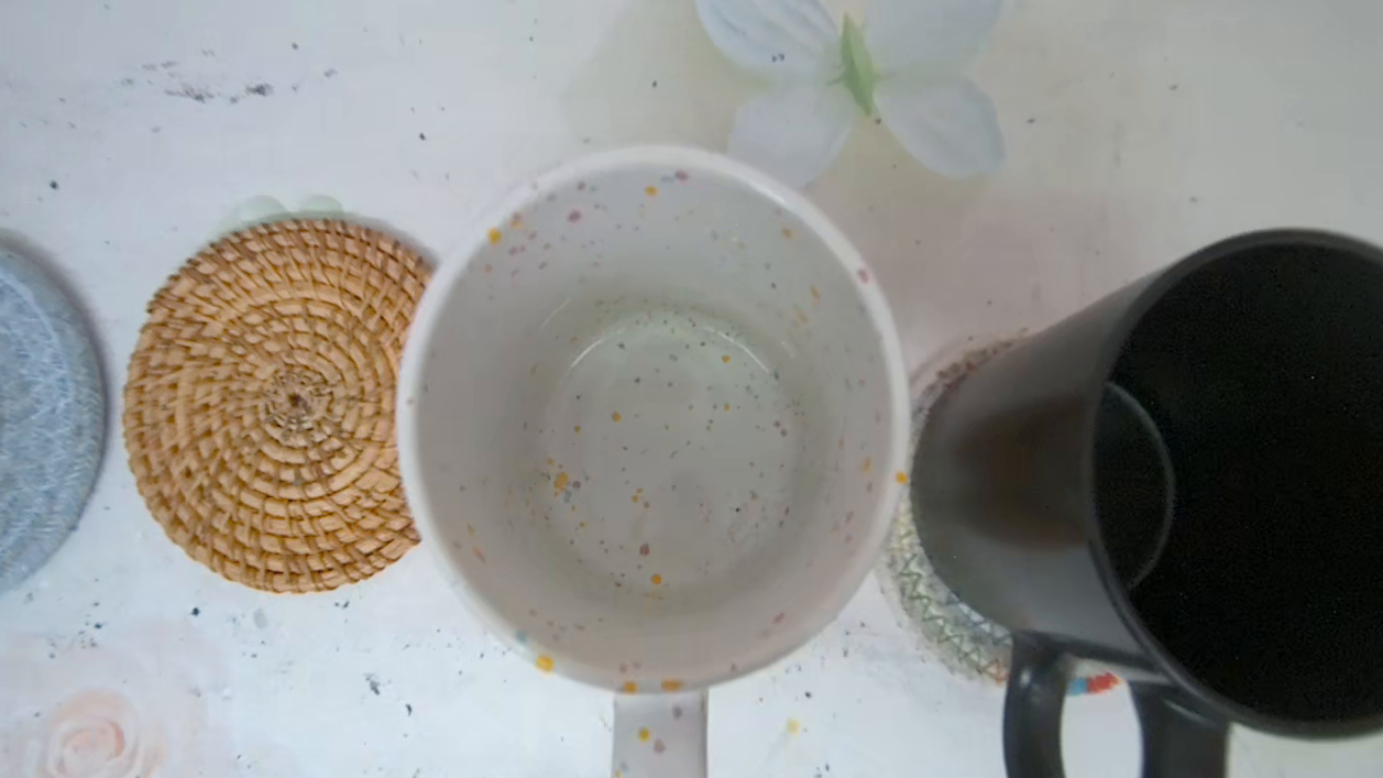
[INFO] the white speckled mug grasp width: 8.5 cm
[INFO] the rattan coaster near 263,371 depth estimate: 22.5 cm
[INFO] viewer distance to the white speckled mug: 21.6 cm
